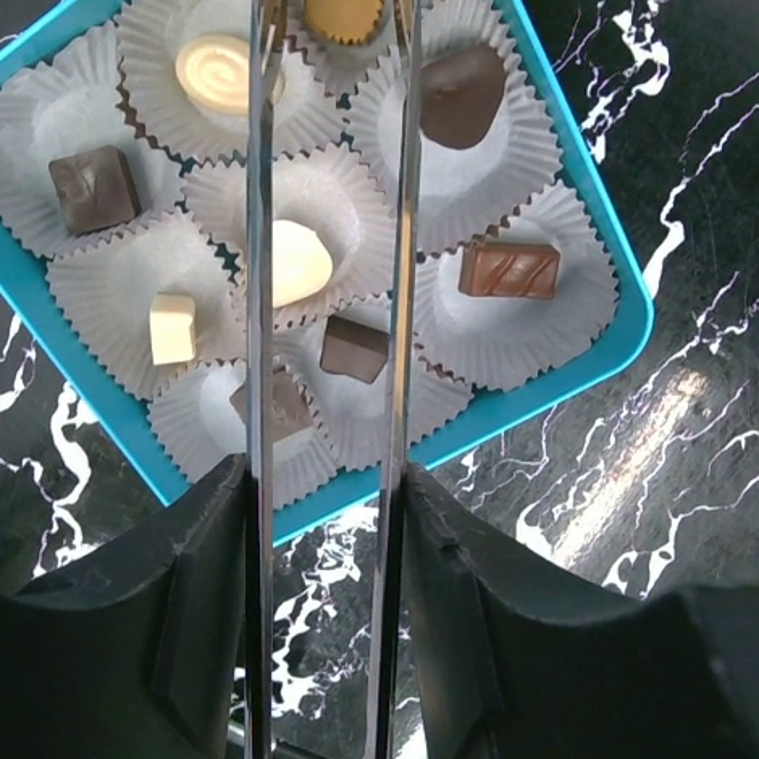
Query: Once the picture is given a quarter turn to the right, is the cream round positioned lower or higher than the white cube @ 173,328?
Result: lower
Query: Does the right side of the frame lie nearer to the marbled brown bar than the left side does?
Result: yes
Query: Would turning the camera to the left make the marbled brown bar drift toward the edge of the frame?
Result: yes
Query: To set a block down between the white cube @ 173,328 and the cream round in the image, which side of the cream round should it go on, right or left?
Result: left
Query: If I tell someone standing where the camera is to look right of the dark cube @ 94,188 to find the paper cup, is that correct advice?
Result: yes
